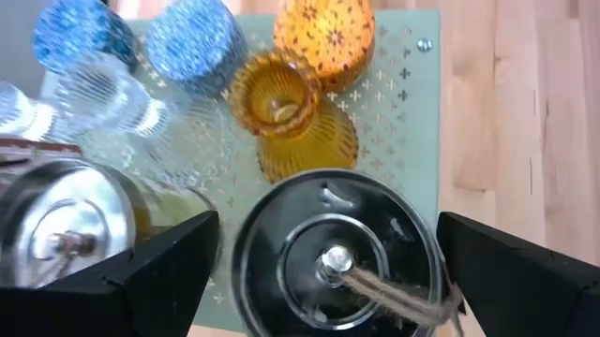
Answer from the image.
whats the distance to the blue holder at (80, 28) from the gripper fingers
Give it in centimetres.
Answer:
22.5 cm away.
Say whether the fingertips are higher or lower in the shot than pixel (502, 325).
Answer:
The fingertips are higher in the shot.
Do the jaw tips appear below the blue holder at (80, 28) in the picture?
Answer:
Yes.
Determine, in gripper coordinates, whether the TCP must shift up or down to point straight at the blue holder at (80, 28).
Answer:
Go up.
